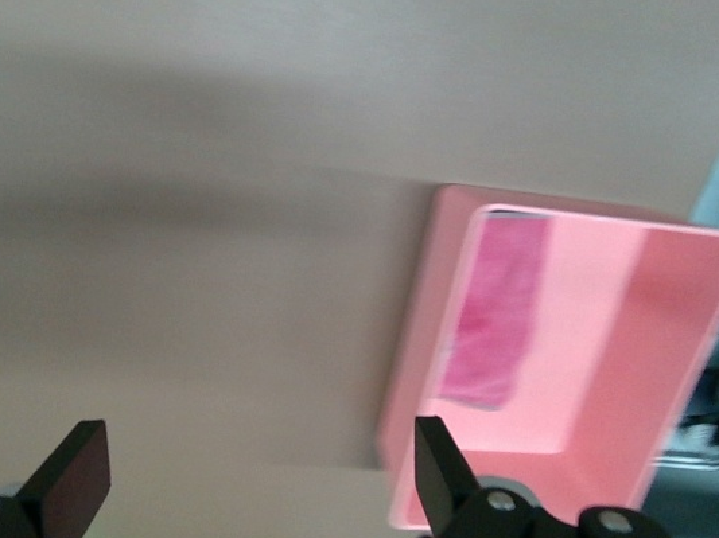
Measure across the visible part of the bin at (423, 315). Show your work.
True size ≈ 26.9 cm
Edges: (401, 339), (683, 408)
Apparent size = √((683 - 401)² + (408 - 339)²) = 290 px
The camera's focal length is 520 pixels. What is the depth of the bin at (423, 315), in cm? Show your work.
Distance = focal length × true size / apparent size = 520 × 26.9 / 290 = 48.2 cm
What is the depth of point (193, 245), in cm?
47.5
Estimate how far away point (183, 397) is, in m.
0.527
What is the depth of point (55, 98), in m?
0.422
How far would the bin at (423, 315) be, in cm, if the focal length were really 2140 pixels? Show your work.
Distance = focal length × true size / apparent size = 2140 × 26.9 / 290 = 198.5 cm
